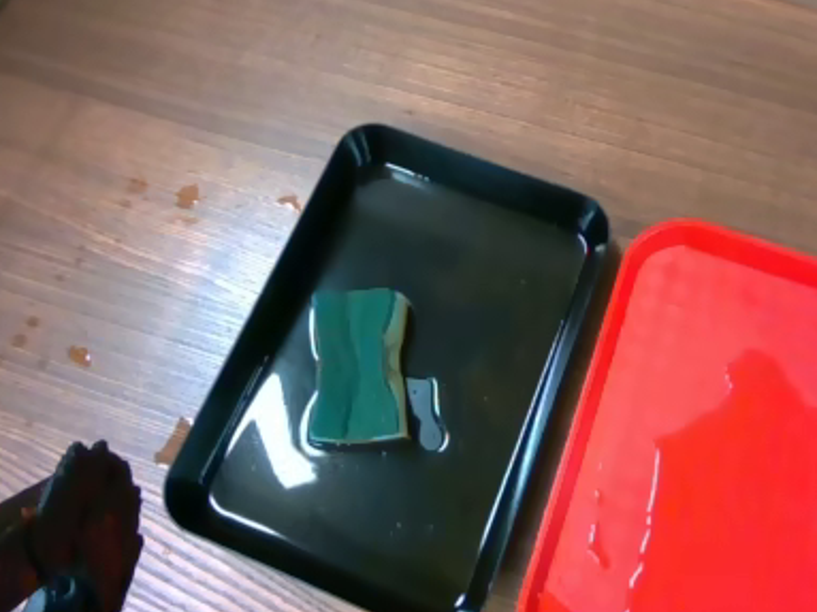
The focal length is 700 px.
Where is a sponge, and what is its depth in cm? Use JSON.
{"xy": [359, 318], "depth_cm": 42.4}
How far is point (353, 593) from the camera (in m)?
0.393
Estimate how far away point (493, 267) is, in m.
0.464
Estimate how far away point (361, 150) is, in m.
0.475
